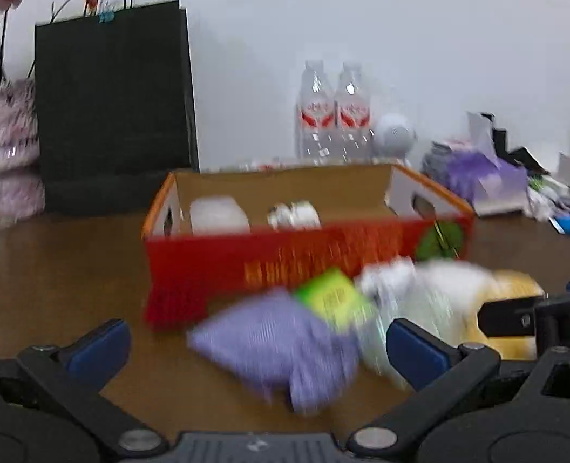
distance camera to the red cardboard box near (305, 261)	368 mm.
true distance the red cardboard box near (305, 261) to the brown table near (8, 272)	361 mm.
depth reading for the brown table near (8, 272)	411 mm.
true distance pixel (461, 19) to pixel (260, 304)	696 mm.
